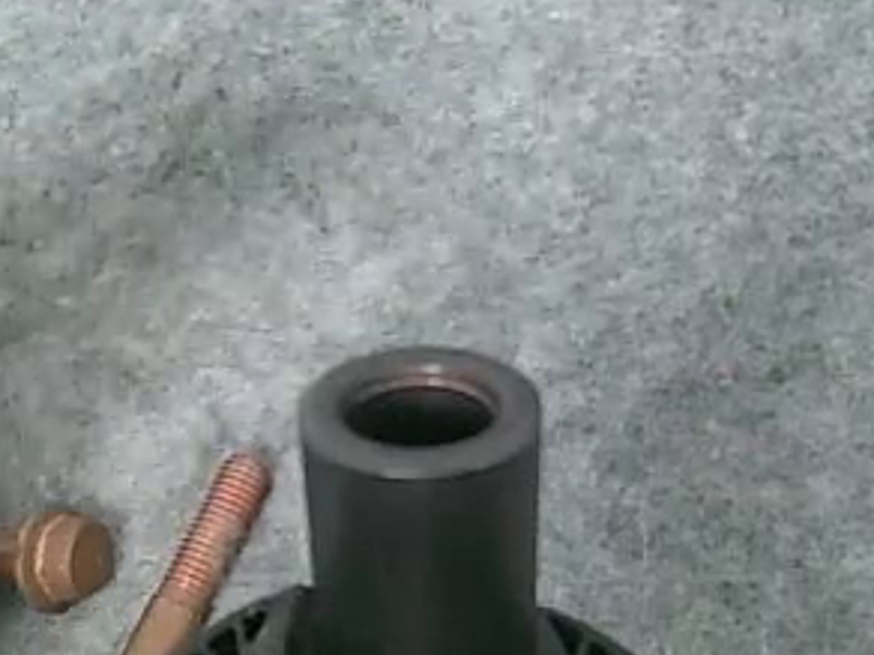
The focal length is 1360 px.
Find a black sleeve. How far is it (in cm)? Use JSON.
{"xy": [420, 521], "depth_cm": 10.8}
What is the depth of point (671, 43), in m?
0.27
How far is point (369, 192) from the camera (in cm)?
27.2
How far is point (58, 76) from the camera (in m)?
0.30
